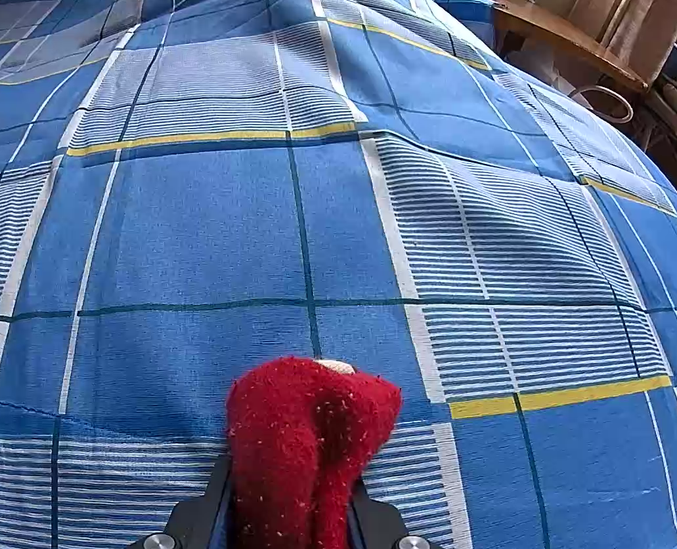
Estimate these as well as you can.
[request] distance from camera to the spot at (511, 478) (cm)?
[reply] It's about 12.6 centimetres away.
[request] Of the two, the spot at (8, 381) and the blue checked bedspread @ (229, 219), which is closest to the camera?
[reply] Pretty sure it's the spot at (8, 381).
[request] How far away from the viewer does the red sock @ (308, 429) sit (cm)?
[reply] Depth: 9.0 centimetres.
